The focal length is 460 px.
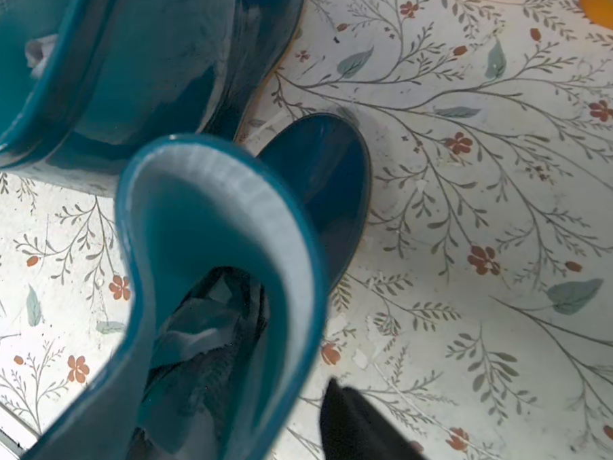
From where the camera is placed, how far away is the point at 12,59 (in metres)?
0.114

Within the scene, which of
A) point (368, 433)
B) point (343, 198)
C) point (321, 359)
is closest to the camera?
point (368, 433)

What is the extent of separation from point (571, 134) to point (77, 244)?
36.0cm

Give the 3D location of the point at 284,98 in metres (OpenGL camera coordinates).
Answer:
(-0.017, 0.097, -0.367)

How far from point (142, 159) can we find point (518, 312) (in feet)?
1.080

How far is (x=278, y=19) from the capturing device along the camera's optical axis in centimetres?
33.6

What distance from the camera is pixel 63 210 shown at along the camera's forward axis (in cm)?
33.5

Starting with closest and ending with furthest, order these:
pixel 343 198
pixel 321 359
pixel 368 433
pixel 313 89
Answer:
pixel 368 433
pixel 343 198
pixel 321 359
pixel 313 89

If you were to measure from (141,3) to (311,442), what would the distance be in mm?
292

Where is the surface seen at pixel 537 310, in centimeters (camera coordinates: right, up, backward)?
(13.4, -4.2, -36.1)

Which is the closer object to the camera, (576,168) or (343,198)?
(343,198)

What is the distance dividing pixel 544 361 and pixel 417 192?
4.55 inches

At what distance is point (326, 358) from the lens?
0.344 meters

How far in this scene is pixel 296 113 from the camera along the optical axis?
1.204 ft

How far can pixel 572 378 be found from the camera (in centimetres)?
35.8

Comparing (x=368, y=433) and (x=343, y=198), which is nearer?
(x=368, y=433)

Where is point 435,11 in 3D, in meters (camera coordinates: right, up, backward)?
(0.096, 0.159, -0.387)

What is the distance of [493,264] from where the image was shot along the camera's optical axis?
1.193ft

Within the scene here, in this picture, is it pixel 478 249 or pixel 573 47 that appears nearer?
pixel 478 249

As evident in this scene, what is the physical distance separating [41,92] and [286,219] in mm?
58

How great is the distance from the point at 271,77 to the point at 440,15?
0.439ft

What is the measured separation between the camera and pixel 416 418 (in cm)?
34.5

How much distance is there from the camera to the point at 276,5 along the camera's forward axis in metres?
0.334
